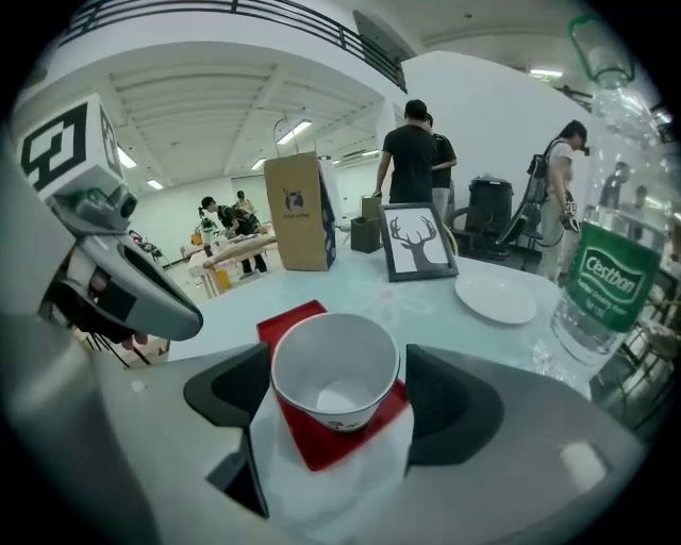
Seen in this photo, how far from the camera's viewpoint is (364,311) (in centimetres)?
24.8

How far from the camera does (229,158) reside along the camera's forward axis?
11.125 ft

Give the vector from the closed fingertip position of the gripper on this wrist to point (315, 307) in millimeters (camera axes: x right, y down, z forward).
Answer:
(-32, 10, 153)

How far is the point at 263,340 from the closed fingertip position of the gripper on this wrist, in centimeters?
14.4

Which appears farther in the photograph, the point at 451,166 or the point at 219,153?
the point at 219,153

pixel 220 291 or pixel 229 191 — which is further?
pixel 229 191

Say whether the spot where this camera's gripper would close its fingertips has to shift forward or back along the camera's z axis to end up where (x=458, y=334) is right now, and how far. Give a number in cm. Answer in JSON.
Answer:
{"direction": "forward", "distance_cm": 6.7}

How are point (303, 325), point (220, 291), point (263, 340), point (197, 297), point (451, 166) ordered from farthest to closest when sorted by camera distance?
point (197, 297) → point (451, 166) → point (220, 291) → point (263, 340) → point (303, 325)

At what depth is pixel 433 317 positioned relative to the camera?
0.210 m

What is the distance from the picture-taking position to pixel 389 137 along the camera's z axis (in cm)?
102.1

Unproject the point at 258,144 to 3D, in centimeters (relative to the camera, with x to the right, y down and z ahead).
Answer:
(-200.0, -308.2, 313.0)

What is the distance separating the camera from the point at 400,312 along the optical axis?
23.3 centimetres

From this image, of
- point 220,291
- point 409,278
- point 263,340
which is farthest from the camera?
point 220,291

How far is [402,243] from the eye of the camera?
0.337 metres

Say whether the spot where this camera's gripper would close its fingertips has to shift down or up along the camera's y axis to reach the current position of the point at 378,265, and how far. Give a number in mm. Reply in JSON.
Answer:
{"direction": "up", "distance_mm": 61}

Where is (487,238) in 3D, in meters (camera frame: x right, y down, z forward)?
(1.759, -0.354, 1.482)

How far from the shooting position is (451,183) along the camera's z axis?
6.049ft

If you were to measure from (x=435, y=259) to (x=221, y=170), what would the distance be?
602.5 cm

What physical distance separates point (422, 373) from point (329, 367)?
0.224 ft

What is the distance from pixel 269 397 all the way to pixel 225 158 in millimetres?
5411

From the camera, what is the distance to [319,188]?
30.6cm

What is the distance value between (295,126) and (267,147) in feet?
5.550

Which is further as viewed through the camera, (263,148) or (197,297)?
(263,148)

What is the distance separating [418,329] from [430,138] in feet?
4.746

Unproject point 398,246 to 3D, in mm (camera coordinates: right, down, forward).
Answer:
(129, -49, 336)

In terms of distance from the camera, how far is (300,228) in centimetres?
35.4

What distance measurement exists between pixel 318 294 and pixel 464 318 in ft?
0.824
